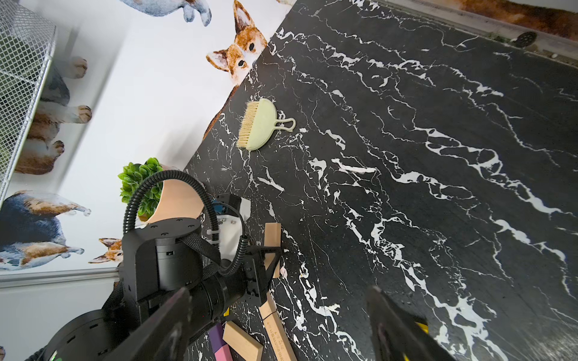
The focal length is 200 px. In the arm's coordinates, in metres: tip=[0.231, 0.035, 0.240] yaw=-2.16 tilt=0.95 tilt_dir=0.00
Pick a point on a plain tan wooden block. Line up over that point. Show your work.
Plain tan wooden block: at (239, 340)
Where the gripper would land: (386, 264)
Offset right in the image ≈ -0.260 m
Offset up in the image ≈ -0.136 m
Image right, in the arm's axes = (cos(yaw), sin(yaw)) = (cos(-2.16), sin(-2.16)) = (-0.556, -0.831)
Image up, in the arm's axes = (-sin(yaw), cos(yaw)) = (0.831, -0.556)
Move = offset right × image right + offset up × image up = -0.260 × (-0.556, -0.831) + (-0.136) × (0.831, -0.556) = (0.032, 0.292) m
New position = tip + move = (0.231, 0.035) + (0.032, 0.292) = (0.263, 0.327) m
Distance to move = √(0.032² + 0.292²) = 0.294 m
Already lined up (within 0.02 m)? 0.294 ≥ 0.02, so no
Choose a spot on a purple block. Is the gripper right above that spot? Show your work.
Purple block: at (215, 337)
Where the gripper would land: (386, 264)
Offset right in the image ≈ -0.330 m
Offset up in the image ≈ -0.147 m
Image right, in the arm's axes = (cos(yaw), sin(yaw)) = (cos(-2.16), sin(-2.16)) = (-0.556, -0.831)
Image up, in the arm's axes = (-sin(yaw), cos(yaw)) = (0.831, -0.556)
Move = offset right × image right + offset up × image up = -0.330 × (-0.556, -0.831) + (-0.147) × (0.831, -0.556) = (0.061, 0.356) m
New position = tip + move = (0.231, 0.035) + (0.061, 0.356) = (0.292, 0.391) m
Distance to move = √(0.061² + 0.356²) = 0.361 m
Lined up (within 0.02 m)? 0.361 ≥ 0.02, so no
